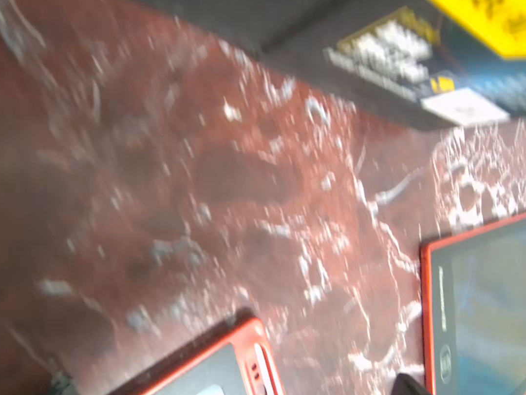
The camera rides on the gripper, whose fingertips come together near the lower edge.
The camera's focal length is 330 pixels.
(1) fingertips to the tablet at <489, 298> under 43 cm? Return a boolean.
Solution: True
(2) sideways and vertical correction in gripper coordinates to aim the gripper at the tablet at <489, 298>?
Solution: Right by 18.9 cm, down by 8.0 cm
